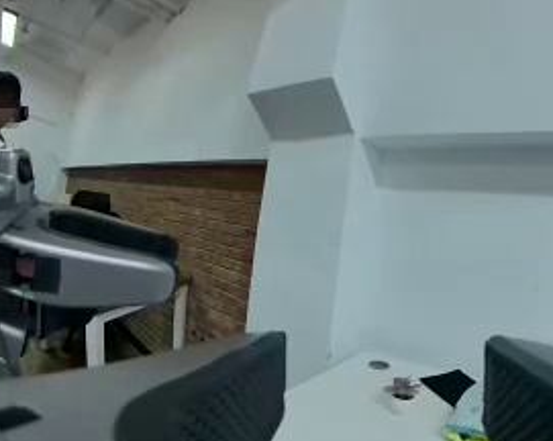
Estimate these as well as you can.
Prompt: Check which of point (154, 211) and point (262, 74) is farther from the camera.
[A] point (154, 211)
[B] point (262, 74)
Response: A

Prompt: Measure how much further back point (198, 262) is relative to point (409, 90).
[A] 42.0 in
[B] 24.3 in
[C] 72.5 in
[D] 14.1 in
Response: A

Prompt: Measure how far point (409, 90) and point (198, 262) are from each other.
[A] 60.1 in
[B] 40.8 in
[C] 27.7 in
Response: A

Prompt: I'd like the distance from the camera to point (413, 143).
[A] 36.8 in
[B] 79.9 in
[C] 17.0 in
[D] 173.3 in
Response: A

Prompt: How far is point (358, 241) from me, looking through this camera?
[A] 26.3 in
[B] 40.3 in
Response: B

